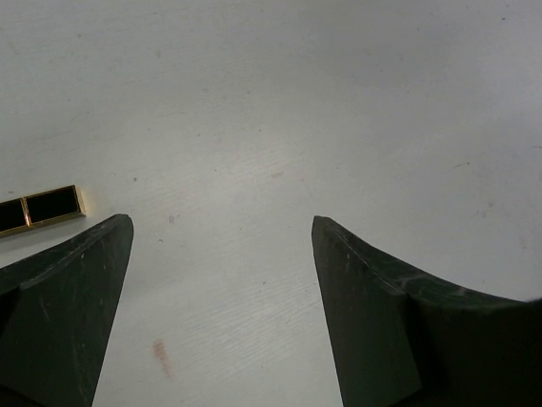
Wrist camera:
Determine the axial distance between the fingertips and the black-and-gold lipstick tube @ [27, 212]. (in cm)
Close to 7.0 cm.

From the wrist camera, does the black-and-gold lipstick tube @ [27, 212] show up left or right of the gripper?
It's left for the black-and-gold lipstick tube @ [27, 212].

